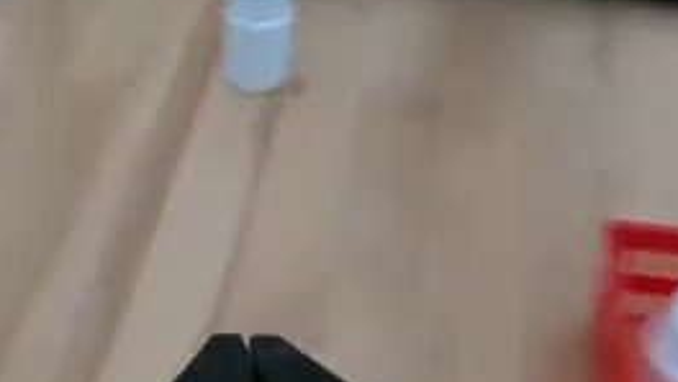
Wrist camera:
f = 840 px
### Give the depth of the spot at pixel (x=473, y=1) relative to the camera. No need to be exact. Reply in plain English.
I'd estimate 61 centimetres.

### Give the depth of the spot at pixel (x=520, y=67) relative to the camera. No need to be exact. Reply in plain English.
I'd estimate 57 centimetres.

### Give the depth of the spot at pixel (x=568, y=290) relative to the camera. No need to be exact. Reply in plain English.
I'd estimate 44 centimetres.

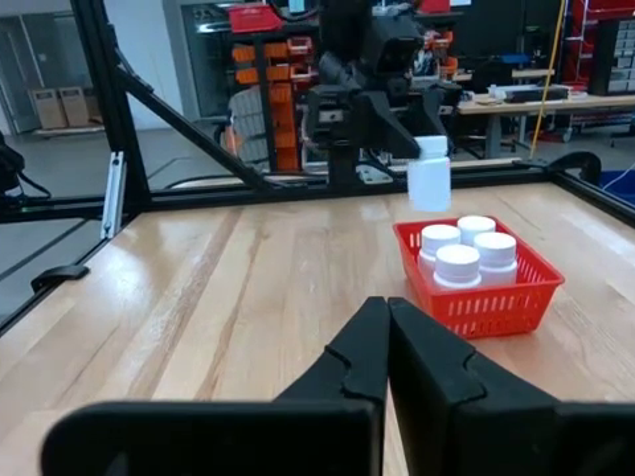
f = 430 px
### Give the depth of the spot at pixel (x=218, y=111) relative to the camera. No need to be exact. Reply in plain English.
I'd estimate 517 centimetres.

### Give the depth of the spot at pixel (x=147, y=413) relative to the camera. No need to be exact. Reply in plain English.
I'd estimate 4 centimetres.

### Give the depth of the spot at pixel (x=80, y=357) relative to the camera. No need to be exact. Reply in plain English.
I'd estimate 39 centimetres.

